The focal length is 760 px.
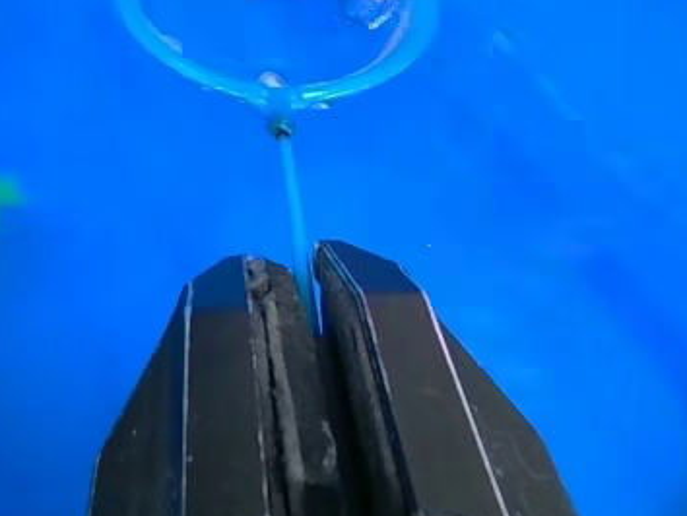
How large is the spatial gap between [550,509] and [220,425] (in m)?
0.026

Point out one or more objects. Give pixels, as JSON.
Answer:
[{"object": "net", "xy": [274, 10]}]

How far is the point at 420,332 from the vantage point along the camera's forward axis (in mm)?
71

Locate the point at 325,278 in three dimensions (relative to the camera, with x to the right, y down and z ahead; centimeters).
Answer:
(-0.2, 0.2, 8.2)

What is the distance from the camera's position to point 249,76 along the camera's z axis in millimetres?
151

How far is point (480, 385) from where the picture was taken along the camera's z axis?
6.8cm

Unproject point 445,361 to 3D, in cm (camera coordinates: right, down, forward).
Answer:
(0.9, 0.9, 6.9)

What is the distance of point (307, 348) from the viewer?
7.2 centimetres

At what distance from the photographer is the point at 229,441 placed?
6.1 centimetres

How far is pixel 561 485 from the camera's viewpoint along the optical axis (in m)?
0.064

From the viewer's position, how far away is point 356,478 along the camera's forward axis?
2.61 inches

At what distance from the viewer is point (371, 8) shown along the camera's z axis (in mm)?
170
